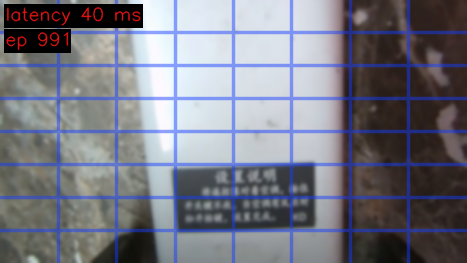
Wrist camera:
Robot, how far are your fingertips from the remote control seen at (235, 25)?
Roughly 0.070 m.
